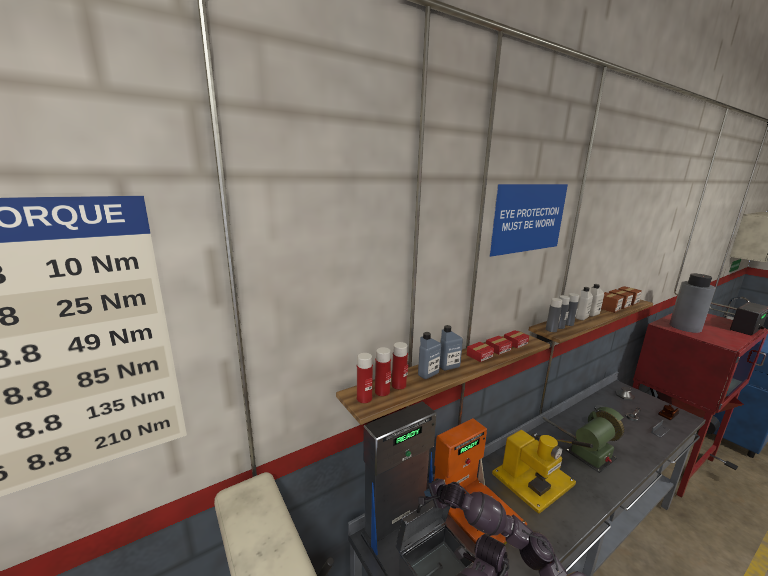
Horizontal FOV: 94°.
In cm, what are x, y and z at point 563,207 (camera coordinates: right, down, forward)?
(104.9, -47.0, 209.5)

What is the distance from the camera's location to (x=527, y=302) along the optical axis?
216.7 centimetres

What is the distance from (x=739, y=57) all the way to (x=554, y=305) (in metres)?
2.833

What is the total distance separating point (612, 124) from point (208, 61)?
2.223 metres

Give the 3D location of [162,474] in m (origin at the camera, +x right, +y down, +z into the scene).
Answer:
(-0.757, 0.637, 1.225)

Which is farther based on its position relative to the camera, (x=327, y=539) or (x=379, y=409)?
(x=327, y=539)

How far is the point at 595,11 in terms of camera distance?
1795 mm

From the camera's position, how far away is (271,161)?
1.144 m

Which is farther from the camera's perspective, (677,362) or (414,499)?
(677,362)

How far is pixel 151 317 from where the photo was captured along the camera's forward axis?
1.074 metres

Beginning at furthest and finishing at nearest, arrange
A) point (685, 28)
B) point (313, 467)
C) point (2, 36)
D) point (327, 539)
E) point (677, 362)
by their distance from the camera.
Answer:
point (677, 362) → point (685, 28) → point (327, 539) → point (313, 467) → point (2, 36)

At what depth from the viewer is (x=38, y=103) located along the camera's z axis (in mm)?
830

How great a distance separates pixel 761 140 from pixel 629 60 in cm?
305.7

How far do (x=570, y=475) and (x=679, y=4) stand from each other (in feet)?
9.691

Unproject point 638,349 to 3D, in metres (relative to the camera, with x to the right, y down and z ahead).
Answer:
(2.432, 0.588, 3.427)

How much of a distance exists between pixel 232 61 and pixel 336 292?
0.805 metres

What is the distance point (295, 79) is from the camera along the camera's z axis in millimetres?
1118

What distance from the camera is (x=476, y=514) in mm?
1328

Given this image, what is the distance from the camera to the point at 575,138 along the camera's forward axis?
1.988m

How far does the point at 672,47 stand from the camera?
2.288m

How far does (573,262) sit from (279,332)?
6.362 feet

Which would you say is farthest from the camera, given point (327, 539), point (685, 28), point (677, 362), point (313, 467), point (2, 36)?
point (677, 362)

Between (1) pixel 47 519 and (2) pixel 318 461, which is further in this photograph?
(2) pixel 318 461
